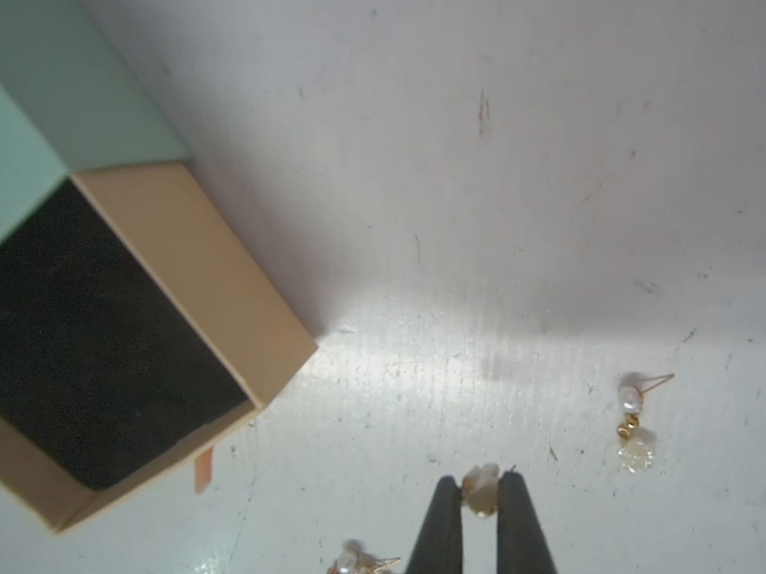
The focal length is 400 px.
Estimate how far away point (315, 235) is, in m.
0.121
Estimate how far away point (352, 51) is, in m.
0.106
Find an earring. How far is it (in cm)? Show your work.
Pixel: (638, 442)
Endpoints: (625, 467), (647, 379)
Size in the image = sqrt((647 - 625)^2 + (467 - 379)^2) = 91 px
Real size ≈ 3.0 cm
Distance = focal length * real size / size in the image = 400 * 3.0 / 91 = 13.2 cm
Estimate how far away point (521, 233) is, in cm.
11.8
